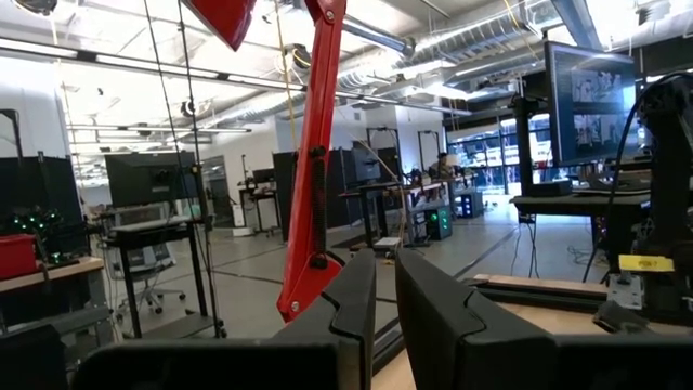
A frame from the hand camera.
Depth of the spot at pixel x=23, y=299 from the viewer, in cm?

161.0

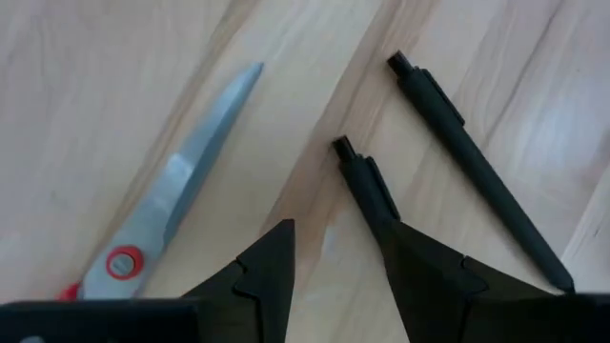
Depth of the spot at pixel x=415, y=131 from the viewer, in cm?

12.5

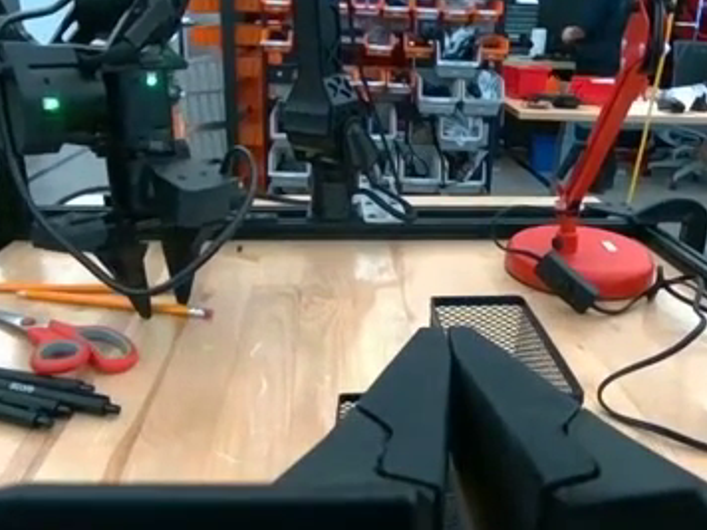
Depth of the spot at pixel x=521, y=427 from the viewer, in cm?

6.8

